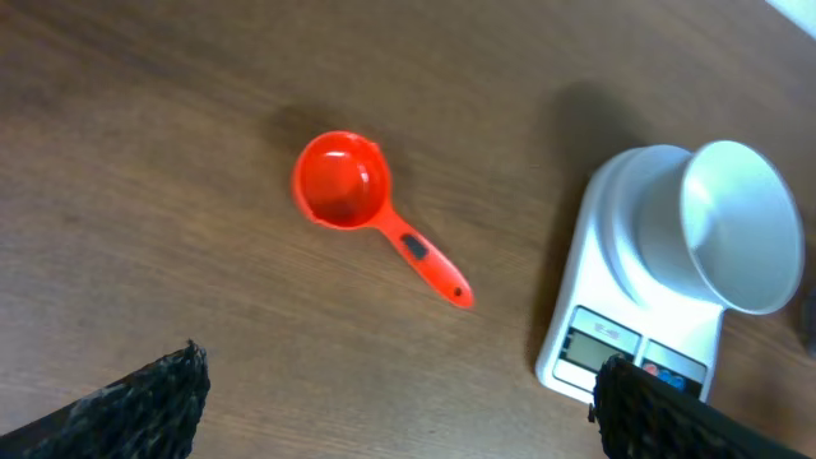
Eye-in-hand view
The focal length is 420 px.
Operator: How far forward is the orange-red plastic measuring scoop, measured from the fingertips along where the gripper points? [cm]
Robot: 18.2 cm
Operator: Give me the depth of the scale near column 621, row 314. [cm]
Robot: 30.9 cm
Operator: is the orange-red plastic measuring scoop on the gripper's right side
Robot: no
Operator: left/right distance from the fingertips to the scale
[cm]
Robot: right 16.0 cm
